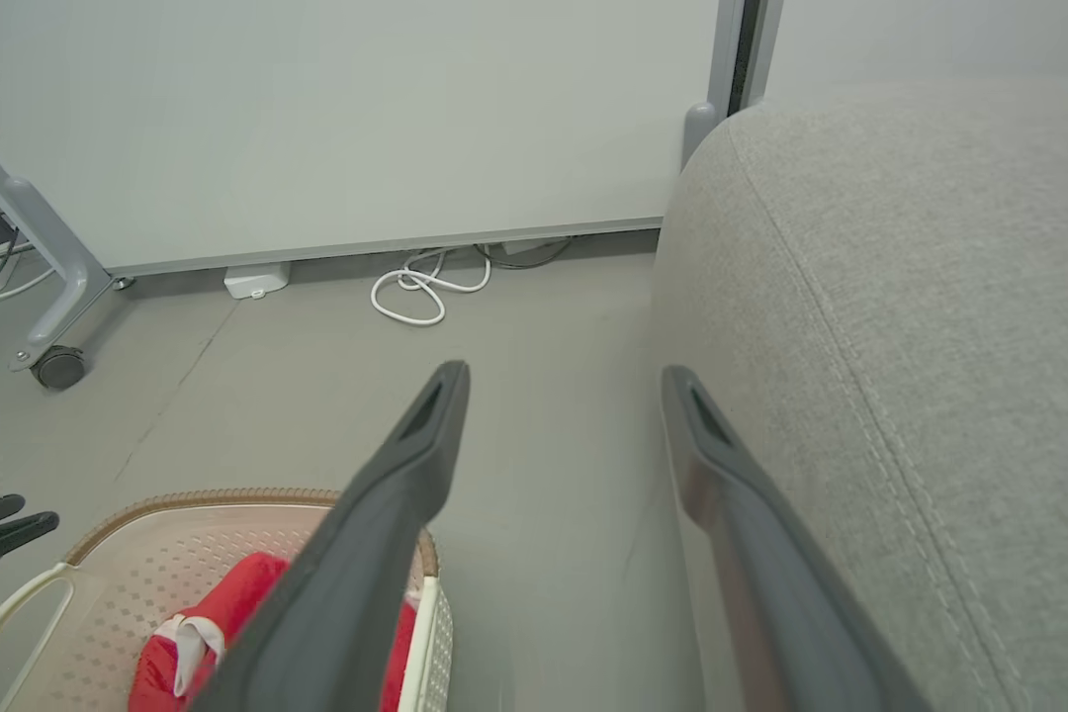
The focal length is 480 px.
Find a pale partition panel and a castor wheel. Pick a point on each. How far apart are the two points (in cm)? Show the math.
Pale partition panel: pixel (335, 119), depth ~ 60.0 cm
Castor wheel: pixel (59, 369), depth ~ 65.8 cm
Difference across the image ~ 54.1 cm
Depth difference = 65.8 - 60.0 = 5.8 cm
Total distance = sqrt(difference across the image**2 + depth difference**2) = sqrt(54.1**2 + 5.8**2) = 54.4 cm
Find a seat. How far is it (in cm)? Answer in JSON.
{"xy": [978, 298], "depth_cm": 17.4}
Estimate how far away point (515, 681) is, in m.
0.399
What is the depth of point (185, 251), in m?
0.729
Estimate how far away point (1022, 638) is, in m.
0.114
